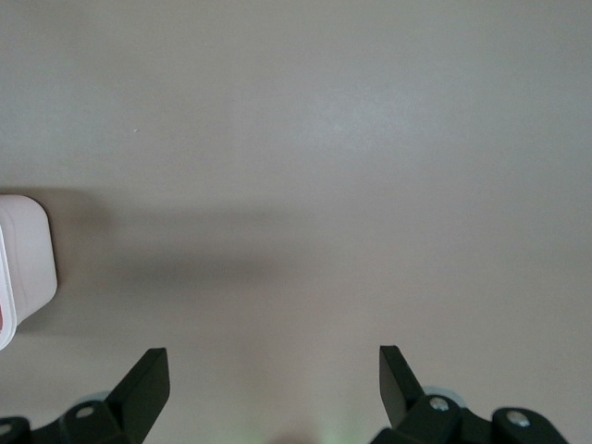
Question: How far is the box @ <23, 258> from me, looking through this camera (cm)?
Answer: Roughly 52.1 cm.

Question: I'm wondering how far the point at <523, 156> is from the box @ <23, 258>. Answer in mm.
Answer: Roughly 793 mm.

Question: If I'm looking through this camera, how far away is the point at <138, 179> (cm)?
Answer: Roughly 59.7 cm.

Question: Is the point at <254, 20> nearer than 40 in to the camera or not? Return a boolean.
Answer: True

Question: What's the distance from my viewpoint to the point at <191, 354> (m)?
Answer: Roughly 0.656 m.

